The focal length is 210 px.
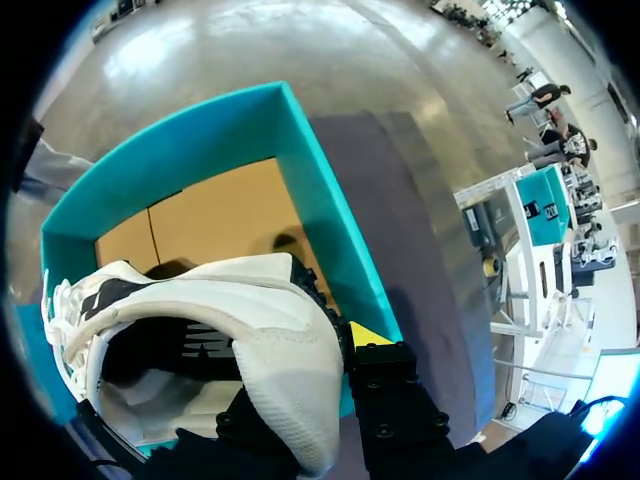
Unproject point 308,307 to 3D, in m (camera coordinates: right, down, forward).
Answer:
(-0.011, 0.027, 0.088)

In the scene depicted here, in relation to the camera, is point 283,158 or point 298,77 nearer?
point 283,158

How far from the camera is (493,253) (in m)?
0.949

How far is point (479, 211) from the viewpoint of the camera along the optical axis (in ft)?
2.645

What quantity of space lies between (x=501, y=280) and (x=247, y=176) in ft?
4.484

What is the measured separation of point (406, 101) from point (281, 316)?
6.673ft

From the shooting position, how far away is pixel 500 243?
3.229ft

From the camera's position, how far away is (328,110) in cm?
123.4

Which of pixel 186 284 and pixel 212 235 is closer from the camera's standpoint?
pixel 186 284

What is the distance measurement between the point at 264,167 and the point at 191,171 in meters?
0.104

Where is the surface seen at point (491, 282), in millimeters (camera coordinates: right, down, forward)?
(881, 205, 928)

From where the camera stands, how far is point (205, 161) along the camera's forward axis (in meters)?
0.208

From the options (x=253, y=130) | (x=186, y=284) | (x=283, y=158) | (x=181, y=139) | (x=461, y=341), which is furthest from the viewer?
(x=461, y=341)

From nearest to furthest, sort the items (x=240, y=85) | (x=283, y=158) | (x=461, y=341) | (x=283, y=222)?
(x=283, y=158) → (x=283, y=222) → (x=461, y=341) → (x=240, y=85)

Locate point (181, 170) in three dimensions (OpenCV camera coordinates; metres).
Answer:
(-0.186, -0.092, 0.195)

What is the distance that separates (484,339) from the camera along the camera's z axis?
14.71 inches

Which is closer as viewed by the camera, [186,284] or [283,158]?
[186,284]

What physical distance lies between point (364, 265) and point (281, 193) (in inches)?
6.95

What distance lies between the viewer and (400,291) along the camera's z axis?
0.314 metres

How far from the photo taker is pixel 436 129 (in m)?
1.529

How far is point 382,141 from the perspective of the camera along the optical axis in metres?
0.343

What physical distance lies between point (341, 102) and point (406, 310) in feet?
4.905

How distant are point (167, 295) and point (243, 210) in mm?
209
